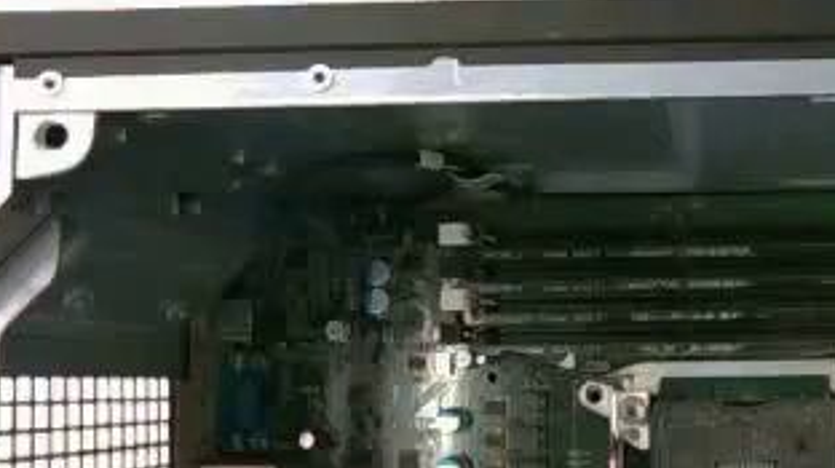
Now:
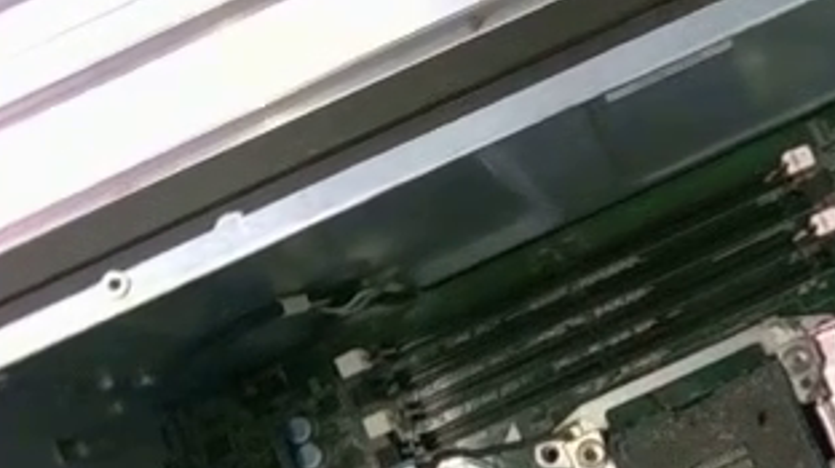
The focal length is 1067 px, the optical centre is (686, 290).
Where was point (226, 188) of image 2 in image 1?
[452, 34]
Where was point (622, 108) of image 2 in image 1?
[814, 113]
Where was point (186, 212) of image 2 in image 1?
[407, 40]
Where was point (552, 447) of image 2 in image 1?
[598, 389]
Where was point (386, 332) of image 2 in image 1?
[493, 219]
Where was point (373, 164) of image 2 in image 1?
[597, 69]
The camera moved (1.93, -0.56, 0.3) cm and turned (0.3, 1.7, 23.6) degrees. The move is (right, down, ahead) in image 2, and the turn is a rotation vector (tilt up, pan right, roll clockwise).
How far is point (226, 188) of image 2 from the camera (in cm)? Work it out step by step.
Same point in image 1: (452, 34)
Lens distortion: small
Without the rotation = (452, 34) rotated by (-0.3, -1.7, -23.6) degrees = (337, 160)
Shift in x = 337 - 226 = 111 px
Pixels from centre = 337 - 686 = -349 px
Depth = (focal length · move right - pixels from centre · move ahead) / shift = (1067 · 1.93 - (-349) · 0.3) / 111 = (2059.31 - (-104.7)) / 111 = 2164.01 / 111 = 19.5 cm
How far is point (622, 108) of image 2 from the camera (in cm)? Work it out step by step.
Same point in image 1: (814, 113)
Lens distortion: small
Without the rotation = (814, 113) rotated by (-0.3, -1.7, -23.6) degrees = (703, 89)
Shift in x = 703 - 622 = 81 px
Pixels from centre = 703 - 686 = 17 px
Depth = (focal length · move right - pixels from centre · move ahead) / shift = (1067 · 1.93 - 17 · 0.3) / 81 = (2059.31 - 5.1) / 81 = 2054.21 / 81 = 25.4 cm
